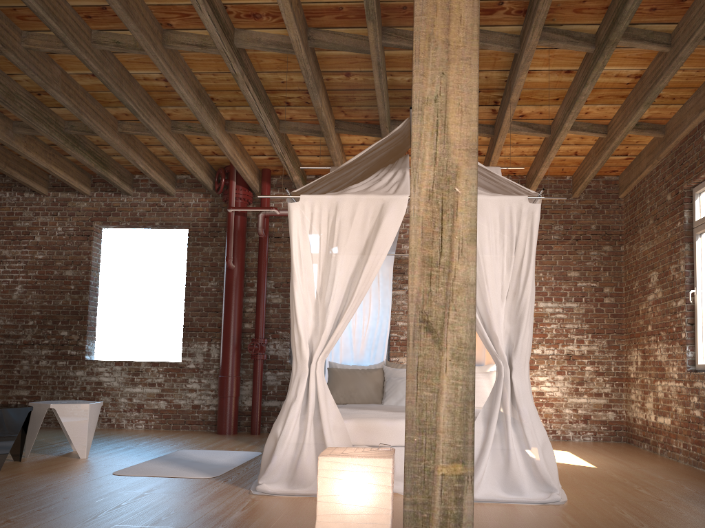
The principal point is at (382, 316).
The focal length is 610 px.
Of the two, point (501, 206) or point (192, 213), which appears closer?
point (501, 206)

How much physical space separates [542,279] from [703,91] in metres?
2.87

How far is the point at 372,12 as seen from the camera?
4180mm

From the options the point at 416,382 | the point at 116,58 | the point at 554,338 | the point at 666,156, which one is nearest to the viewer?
the point at 416,382

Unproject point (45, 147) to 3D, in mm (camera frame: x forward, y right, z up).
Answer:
(7171, -3988, 1998)

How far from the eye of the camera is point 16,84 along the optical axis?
18.9 ft

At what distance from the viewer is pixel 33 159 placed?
695cm

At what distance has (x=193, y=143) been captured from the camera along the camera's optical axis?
7.07 meters

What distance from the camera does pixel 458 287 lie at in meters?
2.55

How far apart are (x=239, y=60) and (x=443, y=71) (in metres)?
2.93

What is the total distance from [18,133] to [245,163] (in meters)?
2.43

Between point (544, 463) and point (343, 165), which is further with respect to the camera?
point (343, 165)

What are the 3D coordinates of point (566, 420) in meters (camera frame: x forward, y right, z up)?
(7.55, 2.30, -1.29)

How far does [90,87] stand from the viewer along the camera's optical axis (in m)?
5.83

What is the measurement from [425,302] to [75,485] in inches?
124

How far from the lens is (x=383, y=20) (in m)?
4.69

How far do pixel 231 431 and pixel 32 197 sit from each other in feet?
13.9

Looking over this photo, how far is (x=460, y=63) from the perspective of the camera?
8.63 ft

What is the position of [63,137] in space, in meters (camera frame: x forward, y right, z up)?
(6.54, -3.44, 1.92)

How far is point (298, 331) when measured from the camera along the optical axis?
13.9 ft

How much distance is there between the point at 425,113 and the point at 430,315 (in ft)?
2.88

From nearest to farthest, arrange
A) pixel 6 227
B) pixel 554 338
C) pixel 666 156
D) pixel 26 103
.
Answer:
pixel 26 103 → pixel 666 156 → pixel 554 338 → pixel 6 227
